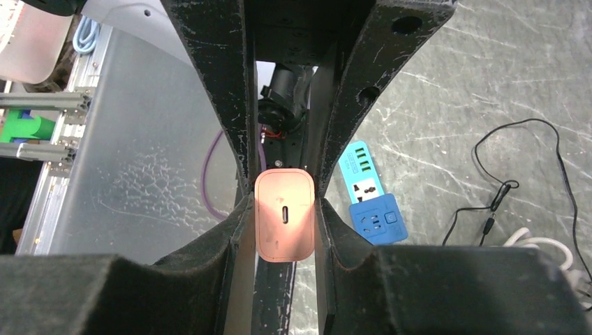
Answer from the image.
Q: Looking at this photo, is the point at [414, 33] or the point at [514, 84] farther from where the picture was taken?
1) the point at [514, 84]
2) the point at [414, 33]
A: 1)
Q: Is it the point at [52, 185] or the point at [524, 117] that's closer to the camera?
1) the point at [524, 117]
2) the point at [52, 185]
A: 1)
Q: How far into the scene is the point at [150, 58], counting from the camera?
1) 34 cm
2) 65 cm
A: 2)
